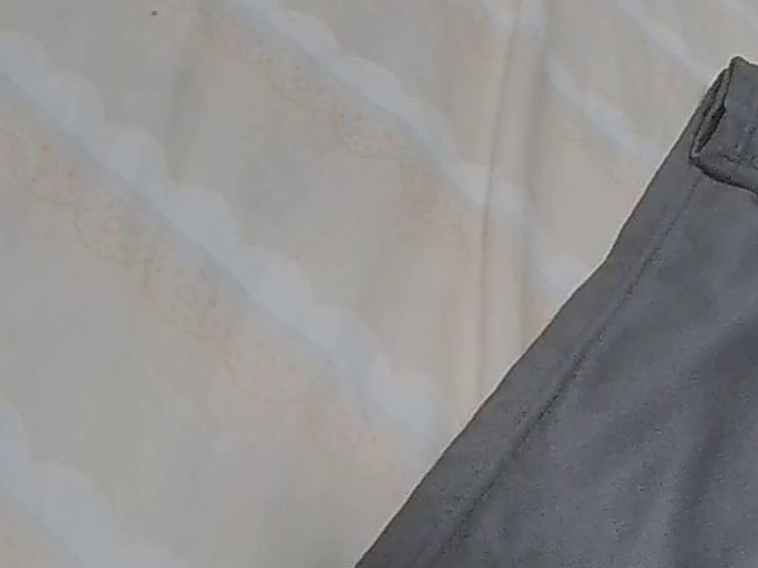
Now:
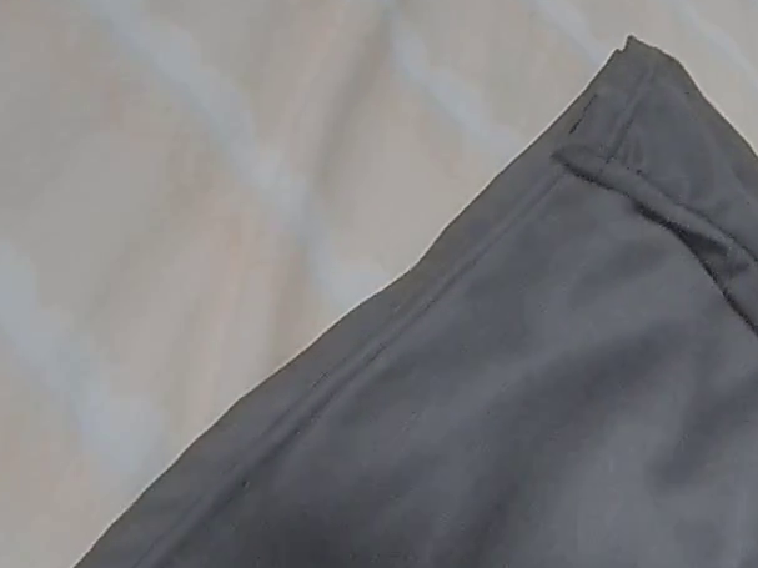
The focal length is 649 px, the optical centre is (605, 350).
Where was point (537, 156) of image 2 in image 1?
[677, 163]
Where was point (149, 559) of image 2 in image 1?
[456, 506]
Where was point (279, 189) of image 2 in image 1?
[495, 198]
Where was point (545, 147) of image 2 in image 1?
[681, 155]
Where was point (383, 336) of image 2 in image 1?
[604, 313]
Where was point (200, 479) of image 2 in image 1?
[489, 436]
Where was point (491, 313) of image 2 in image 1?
[678, 291]
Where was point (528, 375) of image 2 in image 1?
[713, 338]
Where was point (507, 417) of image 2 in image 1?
[705, 372]
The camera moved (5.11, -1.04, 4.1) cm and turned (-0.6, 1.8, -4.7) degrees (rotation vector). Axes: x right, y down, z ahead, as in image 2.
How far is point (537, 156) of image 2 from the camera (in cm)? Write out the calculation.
Same point in image 1: (677, 163)
Lens distortion: small
Corrected for the turn = (677, 163) rotated by (0.6, -1.8, 4.7) degrees = (672, 162)
Disparity in x = 672 - 537 = 135 px
Pixels from centre = 672 - 605 = 67 px
Depth = (focal length × move right - pixels from centre × move ahead) / disparity = (649 × 5.11 - 67 × 4.1) / 135 = (3316.39 - 274.7) / 135 = 3041.69 / 135 = 22.5 cm
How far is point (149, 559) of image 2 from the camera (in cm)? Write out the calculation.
Same point in image 1: (456, 506)
Lens distortion: too large to triangulate
Estimated depth ≈ 11.6 cm
